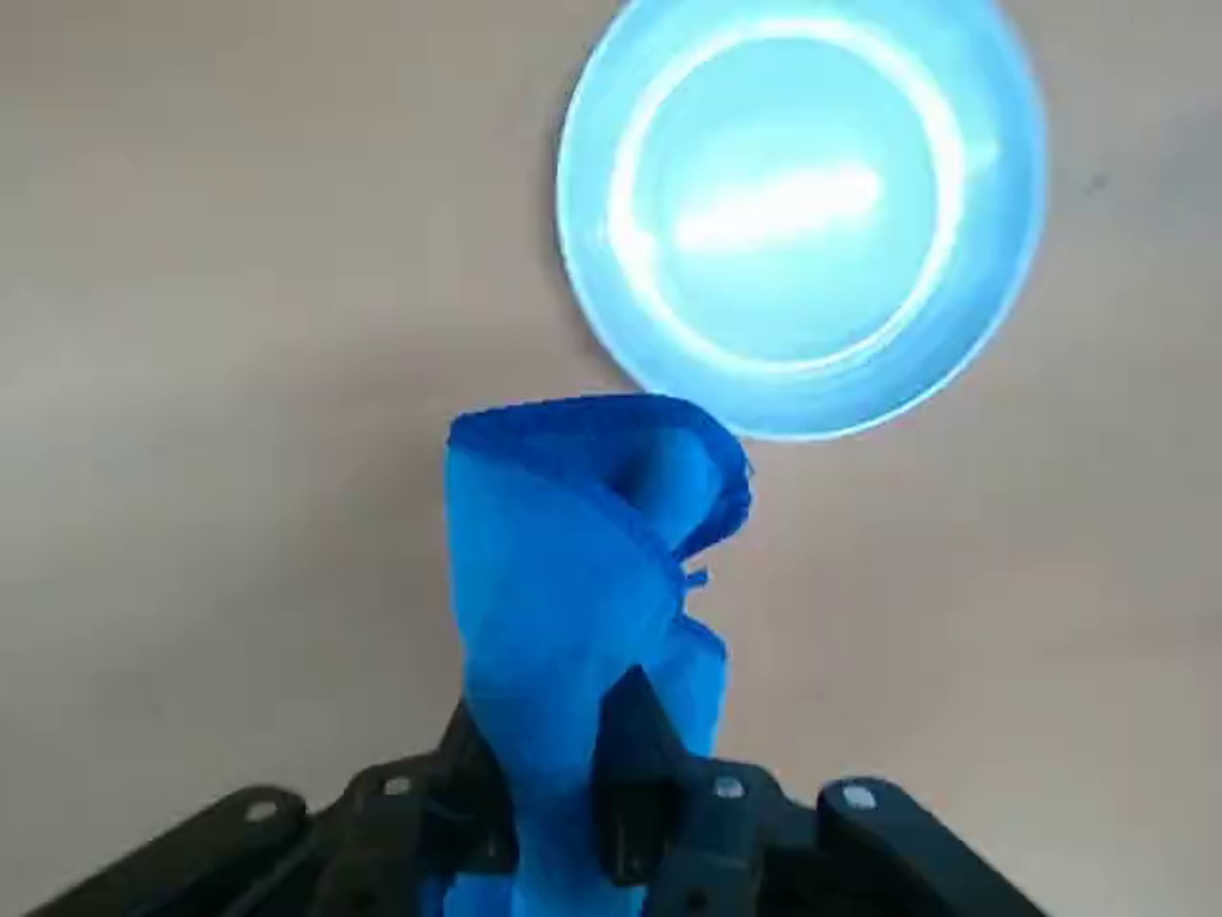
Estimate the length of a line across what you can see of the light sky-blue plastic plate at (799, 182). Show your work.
Actual span: about 19.9 cm
Edge pixels: (558, 219), (1041, 219)
Span in pixels = 1041 - 558 = 483 px
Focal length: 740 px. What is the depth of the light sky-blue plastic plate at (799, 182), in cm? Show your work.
Distance = focal length * actual span / span in pixels = 740 * 19.9 / 483 = 30.5 cm
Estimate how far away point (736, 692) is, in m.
0.36
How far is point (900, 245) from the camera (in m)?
0.32
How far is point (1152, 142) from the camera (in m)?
0.32
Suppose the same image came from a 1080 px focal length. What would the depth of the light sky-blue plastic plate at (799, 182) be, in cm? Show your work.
Distance = focal length * actual span / span in pixels = 1080 * 19.9 / 483 = 44.5 cm
